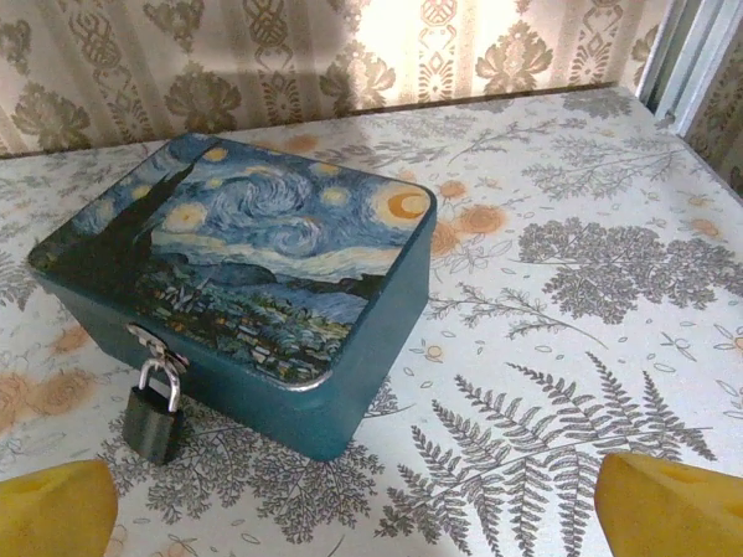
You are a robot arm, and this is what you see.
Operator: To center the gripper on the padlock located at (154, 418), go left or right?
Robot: Left
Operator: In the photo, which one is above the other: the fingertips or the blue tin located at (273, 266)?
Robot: The blue tin located at (273, 266)
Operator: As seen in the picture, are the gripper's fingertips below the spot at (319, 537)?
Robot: No
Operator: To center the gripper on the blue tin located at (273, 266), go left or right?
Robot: Left
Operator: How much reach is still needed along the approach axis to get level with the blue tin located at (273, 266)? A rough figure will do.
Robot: 13cm
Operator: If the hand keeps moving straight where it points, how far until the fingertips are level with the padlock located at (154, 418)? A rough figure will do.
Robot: 11cm
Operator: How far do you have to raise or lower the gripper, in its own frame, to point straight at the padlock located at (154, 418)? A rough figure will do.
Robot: Down 8cm
